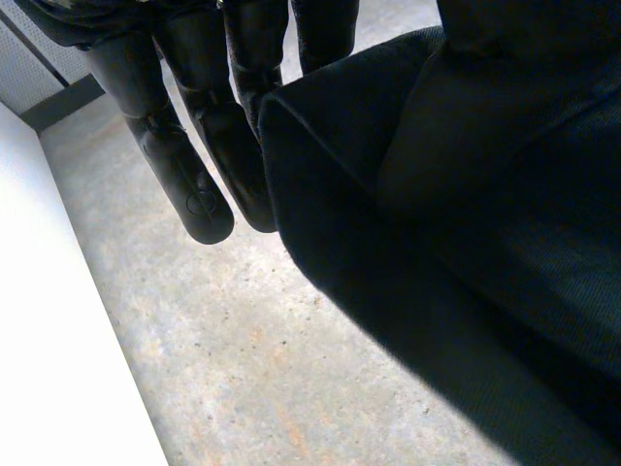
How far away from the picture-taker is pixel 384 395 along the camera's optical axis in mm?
679

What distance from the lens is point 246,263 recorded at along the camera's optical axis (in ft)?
2.80

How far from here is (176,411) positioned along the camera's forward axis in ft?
2.40

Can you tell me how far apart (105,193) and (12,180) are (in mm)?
205

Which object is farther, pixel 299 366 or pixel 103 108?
pixel 103 108

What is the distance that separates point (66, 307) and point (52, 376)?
0.19m

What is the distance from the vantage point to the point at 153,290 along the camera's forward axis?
86.5cm

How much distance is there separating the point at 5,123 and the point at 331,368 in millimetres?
1152

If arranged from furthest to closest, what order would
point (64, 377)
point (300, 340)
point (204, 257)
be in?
point (204, 257) > point (300, 340) > point (64, 377)

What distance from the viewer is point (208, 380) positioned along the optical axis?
74.8 centimetres

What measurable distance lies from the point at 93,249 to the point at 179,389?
44.6cm

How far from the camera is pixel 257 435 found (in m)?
0.69

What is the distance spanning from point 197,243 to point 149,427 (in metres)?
0.40

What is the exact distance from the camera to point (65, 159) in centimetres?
114.1

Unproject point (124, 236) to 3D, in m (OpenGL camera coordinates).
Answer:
(-0.471, 0.000, -0.956)

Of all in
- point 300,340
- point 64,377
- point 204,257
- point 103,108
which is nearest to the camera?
point 64,377

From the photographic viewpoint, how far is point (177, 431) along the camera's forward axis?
71.4 cm

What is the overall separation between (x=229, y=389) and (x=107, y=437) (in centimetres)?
21.3

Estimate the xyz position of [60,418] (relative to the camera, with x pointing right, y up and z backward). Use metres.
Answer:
(-0.369, -0.269, -0.555)

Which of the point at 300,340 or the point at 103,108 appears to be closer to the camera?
the point at 300,340

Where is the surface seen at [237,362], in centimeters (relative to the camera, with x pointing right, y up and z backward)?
(-14.7, -25.1, -75.4)

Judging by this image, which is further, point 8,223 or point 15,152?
point 15,152

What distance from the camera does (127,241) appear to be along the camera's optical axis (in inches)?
37.28
